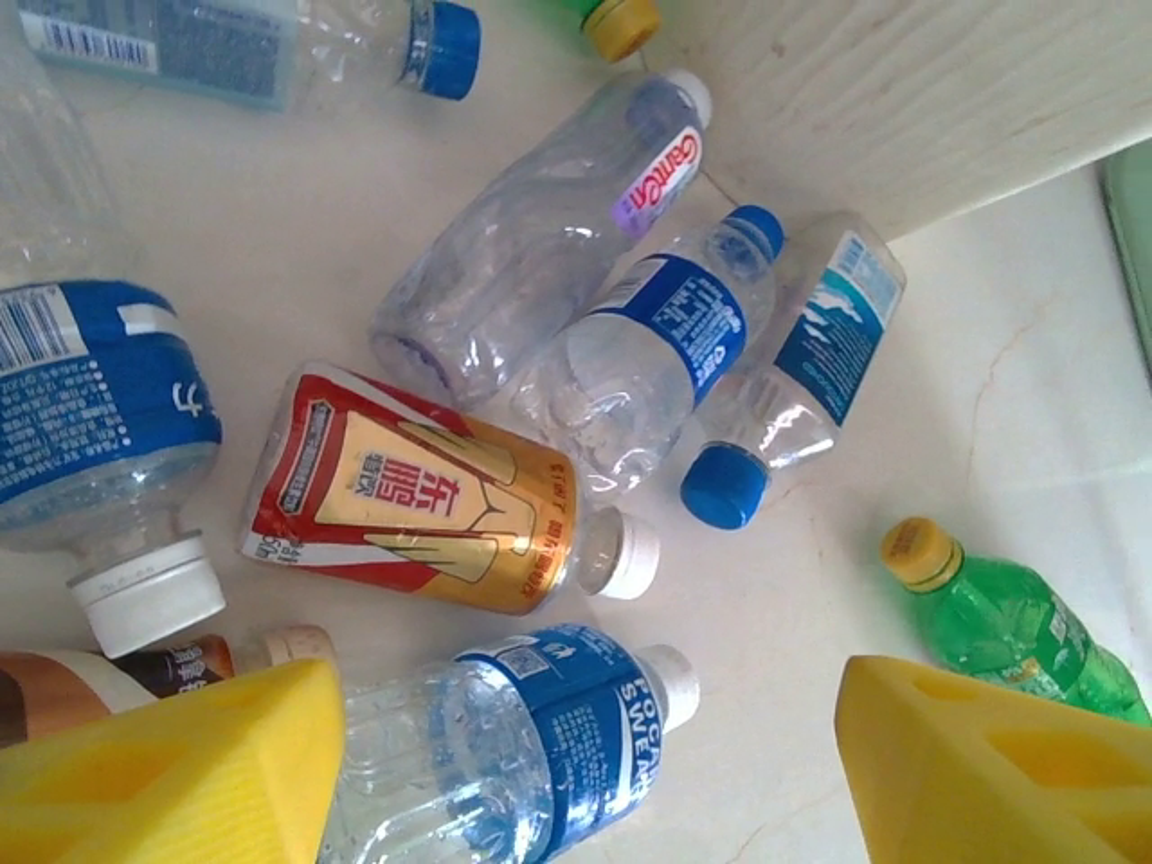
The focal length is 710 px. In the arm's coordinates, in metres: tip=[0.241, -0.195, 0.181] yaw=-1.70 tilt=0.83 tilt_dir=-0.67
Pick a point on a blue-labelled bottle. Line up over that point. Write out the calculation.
Blue-labelled bottle: pixel (110, 423)
Going straight down, the gripper lands at: (347, 641)
Offset right in the picture ≈ -0.069 m
Offset up in the picture ≈ 0.055 m
Picture right, in the arm's axes = (cos(yaw), sin(yaw)) = (cos(-1.70), sin(-1.70)) = (-0.129, -0.992)
Picture up, in the arm's axes = (-sin(yaw), cos(yaw)) = (0.992, -0.129)
Move = offset right · picture right + offset up · picture up = -0.069 · (-0.129, -0.992) + 0.055 · (0.992, -0.129) = (0.063, 0.061) m
Goal = tip + move = (0.241, -0.195) + (0.063, 0.061) = (0.304, -0.134) m
Distance to move = √(0.063² + 0.061²) = 0.088 m
Already lined up (within 0.02 m)? 0.088 ≥ 0.02, so no
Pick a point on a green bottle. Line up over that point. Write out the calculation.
Green bottle: pixel (994, 621)
Going straight down, the gripper lands at: (347, 641)
Offset right in the picture ≈ 0.273 m
Offset up in the picture ≈ -0.001 m
Picture right, in the arm's axes = (cos(yaw), sin(yaw)) = (cos(-1.70), sin(-1.70)) = (-0.129, -0.992)
Picture up, in the arm's axes = (-sin(yaw), cos(yaw)) = (0.992, -0.129)
Move = offset right · picture right + offset up · picture up = 0.273 · (-0.129, -0.992) + (-0.001) · (0.992, -0.129) = (-0.036, -0.271) m
Goal = tip + move = (0.241, -0.195) + (-0.036, -0.271) = (0.205, -0.466) m
Distance to move = √((-0.036)² + (-0.271)²) = 0.273 m
Already lined up (within 0.02 m)? 0.273 ≥ 0.02, so no
